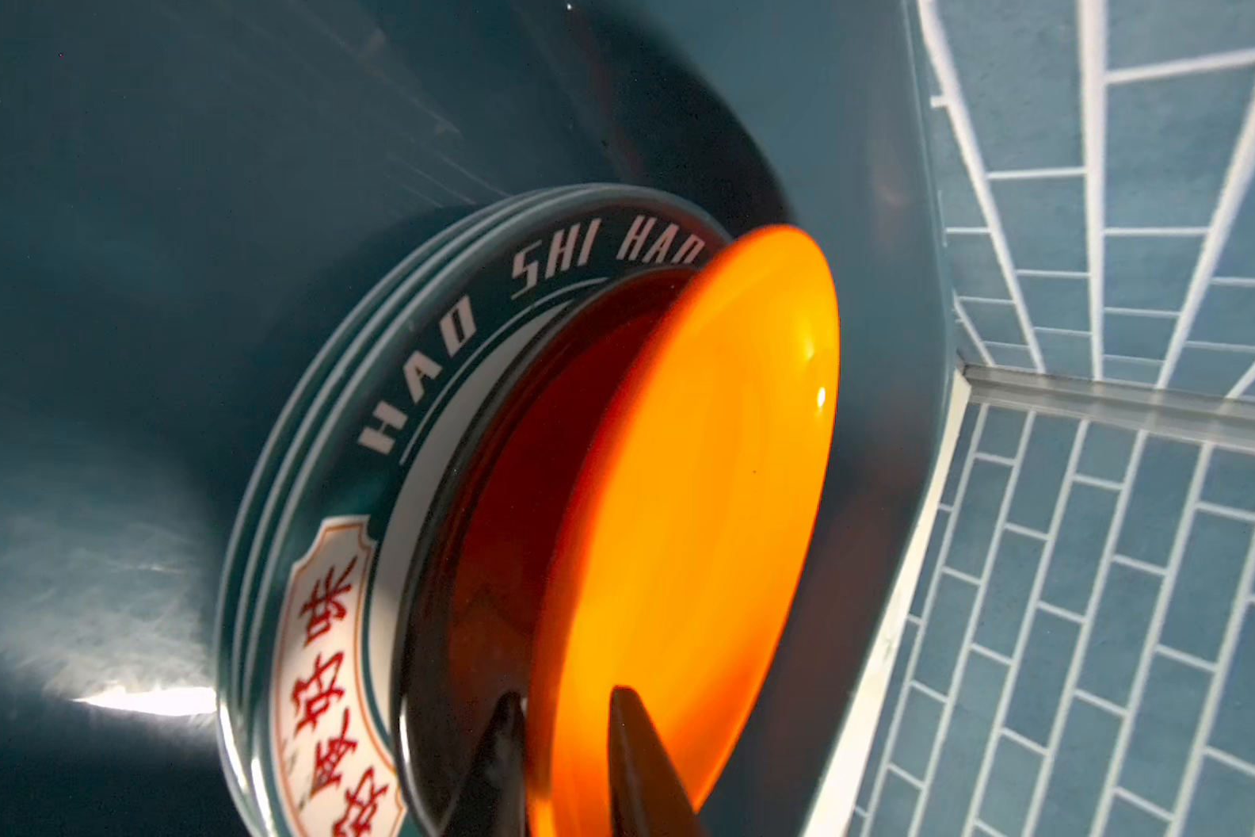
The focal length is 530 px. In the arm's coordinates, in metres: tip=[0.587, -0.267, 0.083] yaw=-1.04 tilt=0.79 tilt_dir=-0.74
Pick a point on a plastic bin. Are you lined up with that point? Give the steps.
Plastic bin: pixel (74, 216)
Spot straight below the gripper: (416, 551)
Offset right in the image ≈ -0.051 m
Offset up in the image ≈ 0.077 m
Image right, in the arm's axes = (cos(yaw), sin(yaw)) = (cos(-1.04), sin(-1.04)) = (0.506, -0.862)
Image up, in the arm's axes = (-sin(yaw), cos(yaw)) = (0.862, 0.506)
Move = offset right · image right + offset up · image up = -0.051 · (0.506, -0.862) + 0.077 · (0.862, 0.506) = (0.041, 0.083) m
Target = tip + move = (0.587, -0.267) + (0.041, 0.083) = (0.628, -0.184) m
Distance to move = √(0.041² + 0.083²) = 0.093 m
Lined up (within 0.02 m)? 0.093 ≥ 0.02, so no
